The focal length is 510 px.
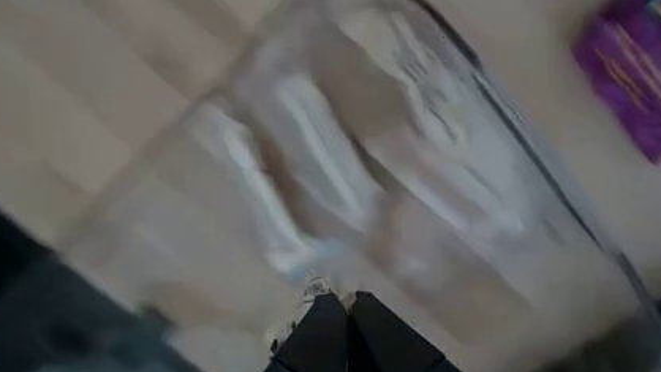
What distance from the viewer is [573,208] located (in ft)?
0.85

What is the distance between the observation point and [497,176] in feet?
0.85

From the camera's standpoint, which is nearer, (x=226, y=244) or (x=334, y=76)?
(x=334, y=76)

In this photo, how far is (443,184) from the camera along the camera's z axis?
26.5cm

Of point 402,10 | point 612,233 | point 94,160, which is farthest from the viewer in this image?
point 94,160

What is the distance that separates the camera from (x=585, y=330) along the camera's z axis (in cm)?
28.2

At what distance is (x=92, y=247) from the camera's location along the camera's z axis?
0.32 meters

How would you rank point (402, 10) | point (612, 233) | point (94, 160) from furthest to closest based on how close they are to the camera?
1. point (94, 160)
2. point (612, 233)
3. point (402, 10)

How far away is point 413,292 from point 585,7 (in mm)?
158

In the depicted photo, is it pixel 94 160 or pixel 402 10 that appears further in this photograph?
pixel 94 160

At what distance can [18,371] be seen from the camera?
364 millimetres

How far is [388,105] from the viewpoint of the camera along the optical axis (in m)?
0.25

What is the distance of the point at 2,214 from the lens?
31.7cm

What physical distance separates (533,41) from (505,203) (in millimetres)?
76

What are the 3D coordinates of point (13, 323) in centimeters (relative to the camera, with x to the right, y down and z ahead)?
(-23.1, 10.0, 34.8)

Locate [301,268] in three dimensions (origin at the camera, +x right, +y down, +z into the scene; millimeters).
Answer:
(-17, 47, 293)

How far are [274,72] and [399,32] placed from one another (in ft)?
0.20

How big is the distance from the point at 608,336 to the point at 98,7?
314mm

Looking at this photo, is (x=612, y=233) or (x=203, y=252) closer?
(x=612, y=233)

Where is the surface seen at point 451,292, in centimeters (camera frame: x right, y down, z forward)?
(6.5, 5.8, 28.7)

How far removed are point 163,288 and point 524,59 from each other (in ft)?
0.78

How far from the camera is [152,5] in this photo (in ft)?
0.83

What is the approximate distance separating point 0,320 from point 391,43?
1.082 ft
